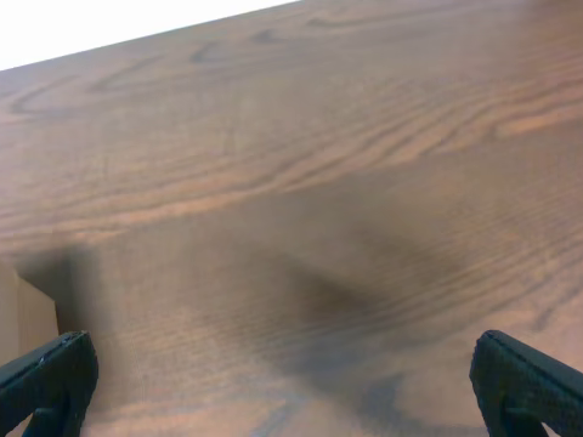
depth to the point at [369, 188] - 36 centimetres
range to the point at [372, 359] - 28 centimetres
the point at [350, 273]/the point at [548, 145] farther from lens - The point at [548, 145]
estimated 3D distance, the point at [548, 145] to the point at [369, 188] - 18 centimetres
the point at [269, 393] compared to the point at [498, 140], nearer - The point at [269, 393]
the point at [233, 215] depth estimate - 36 centimetres
